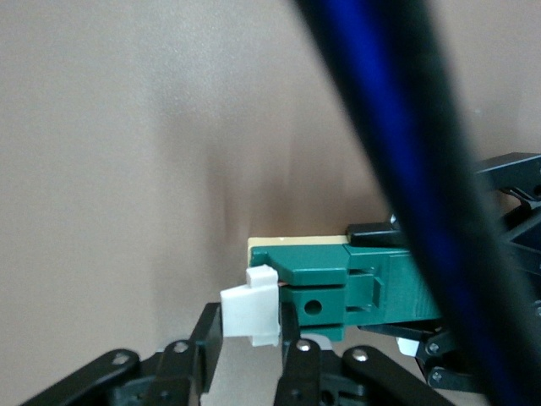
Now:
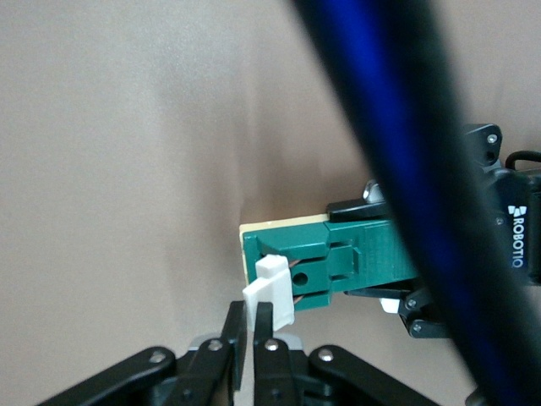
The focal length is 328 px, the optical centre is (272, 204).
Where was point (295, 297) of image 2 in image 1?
[306, 326]
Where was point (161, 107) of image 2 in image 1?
[179, 100]
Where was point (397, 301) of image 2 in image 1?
[416, 343]
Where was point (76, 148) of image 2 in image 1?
[80, 134]
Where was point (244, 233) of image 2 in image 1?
[253, 248]
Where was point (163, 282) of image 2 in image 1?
[157, 292]
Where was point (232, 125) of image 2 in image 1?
[253, 128]
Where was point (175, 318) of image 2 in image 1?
[165, 334]
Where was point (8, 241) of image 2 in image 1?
out of view
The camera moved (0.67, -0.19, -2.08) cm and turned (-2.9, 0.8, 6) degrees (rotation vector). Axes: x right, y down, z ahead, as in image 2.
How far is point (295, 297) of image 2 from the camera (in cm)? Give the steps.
Same point in image 1: (306, 326)
Lens distortion: small
Corrected for the turn = (306, 326) rotated by (2.9, -0.8, -6) degrees = (312, 303)
Shift in x = 312 − 295 = 17 px
Pixels from centre = 312 − 272 = 40 px
Depth = (focal length × move right − pixels from centre × move ahead) ÷ shift = (328 × 0.67 − 40 × (-2.08)) ÷ 17 = (219.76 − (-83.2)) ÷ 17 = 302.96 ÷ 17 = 17.8 cm
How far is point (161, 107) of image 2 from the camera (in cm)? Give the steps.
Same point in image 1: (179, 100)
Lens distortion: small
Corrected for the turn = (179, 100) rotated by (2.9, -0.8, -6) degrees = (161, 92)
Shift in y = 92 − 107 = -15 px
Pixels from centre = 92 − 204 = -112 px
Depth = (focal length × move down − pixels from centre × move ahead) ÷ shift = (328 × (-0.19) − (-112) × (-2.08)) ÷ (-15) = (-62.32 − 232.96) ÷ (-15) = -295.28 ÷ (-15) = 19.7 cm
